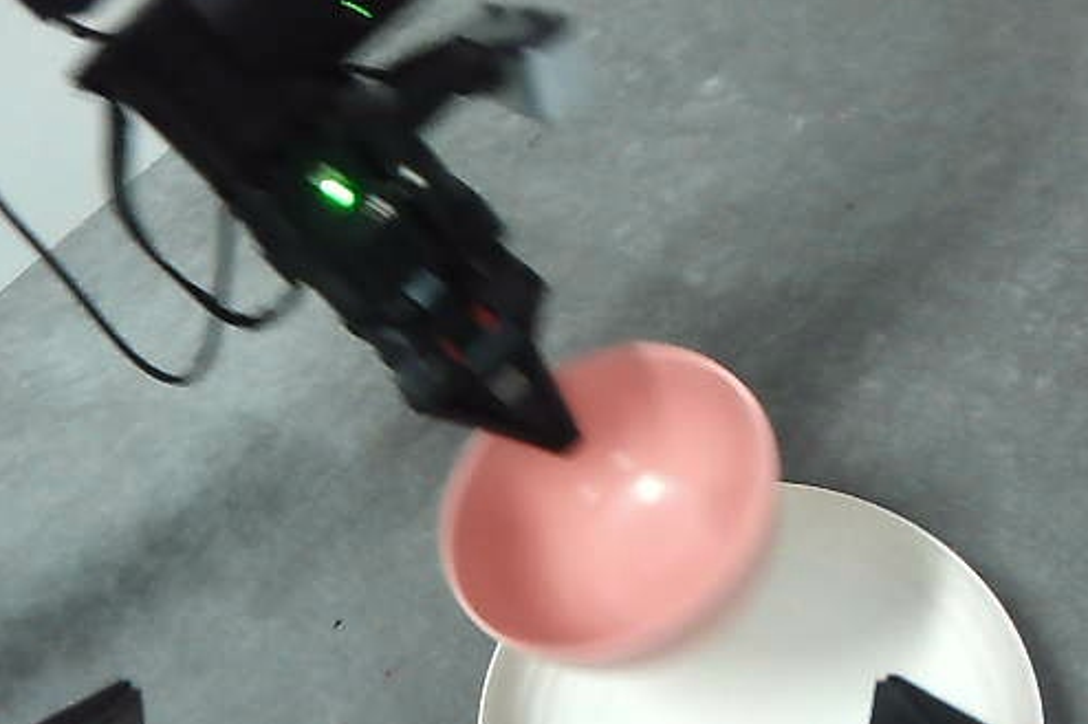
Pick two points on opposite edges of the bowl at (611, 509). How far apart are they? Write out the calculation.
Actual size: about 12.4 cm
Opposite edges: (478, 624), (751, 395)
Size in the image = sqrt((751 - 478)^2 + (624 - 395)^2) = 356 px
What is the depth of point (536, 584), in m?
0.372
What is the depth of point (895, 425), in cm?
45.0
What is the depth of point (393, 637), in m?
0.466
